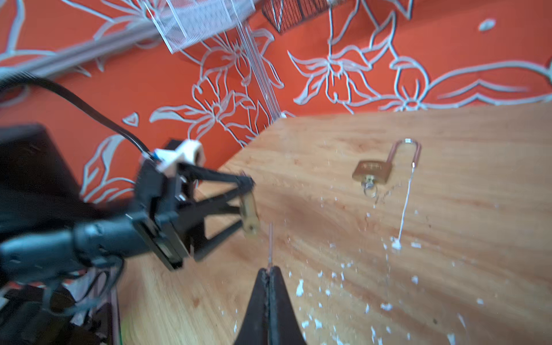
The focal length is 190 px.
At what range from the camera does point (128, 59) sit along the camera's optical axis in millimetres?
530

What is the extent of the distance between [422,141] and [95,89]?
2.532 feet

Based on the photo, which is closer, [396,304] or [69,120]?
[396,304]

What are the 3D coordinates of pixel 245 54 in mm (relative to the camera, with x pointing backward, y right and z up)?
(-759, -93, 411)

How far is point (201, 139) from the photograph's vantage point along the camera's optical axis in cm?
69.0

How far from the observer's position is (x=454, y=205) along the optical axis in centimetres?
26.7

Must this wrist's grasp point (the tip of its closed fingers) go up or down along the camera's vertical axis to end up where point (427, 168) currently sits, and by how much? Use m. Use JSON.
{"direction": "up", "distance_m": 0.046}

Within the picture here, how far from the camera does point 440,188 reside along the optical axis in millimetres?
293

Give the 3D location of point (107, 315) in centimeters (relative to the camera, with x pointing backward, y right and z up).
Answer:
(-36.1, -30.2, -26.2)

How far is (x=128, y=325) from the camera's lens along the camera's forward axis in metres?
0.335

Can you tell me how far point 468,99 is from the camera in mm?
423

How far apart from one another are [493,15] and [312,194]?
1.431ft

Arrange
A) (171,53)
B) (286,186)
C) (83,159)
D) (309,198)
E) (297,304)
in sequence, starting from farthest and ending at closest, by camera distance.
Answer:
(171,53)
(83,159)
(286,186)
(309,198)
(297,304)

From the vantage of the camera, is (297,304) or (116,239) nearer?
(116,239)

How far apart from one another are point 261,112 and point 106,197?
0.599 metres

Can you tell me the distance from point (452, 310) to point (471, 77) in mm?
443

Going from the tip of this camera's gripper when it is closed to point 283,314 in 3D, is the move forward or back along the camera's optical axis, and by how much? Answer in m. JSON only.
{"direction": "back", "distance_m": 0.029}

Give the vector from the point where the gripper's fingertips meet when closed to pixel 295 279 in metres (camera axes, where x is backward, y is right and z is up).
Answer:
(-0.183, 0.039, -0.101)

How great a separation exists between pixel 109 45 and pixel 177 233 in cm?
56.4

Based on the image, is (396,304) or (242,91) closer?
(396,304)

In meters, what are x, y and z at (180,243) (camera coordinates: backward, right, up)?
(-0.178, -0.082, -0.067)

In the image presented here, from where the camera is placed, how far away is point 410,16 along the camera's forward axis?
0.415 metres

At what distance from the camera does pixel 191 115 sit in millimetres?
658

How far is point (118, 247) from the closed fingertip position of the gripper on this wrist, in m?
0.150

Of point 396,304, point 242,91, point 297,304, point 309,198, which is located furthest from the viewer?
point 242,91

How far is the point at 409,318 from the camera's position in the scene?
199 millimetres

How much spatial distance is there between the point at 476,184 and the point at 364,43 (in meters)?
0.395
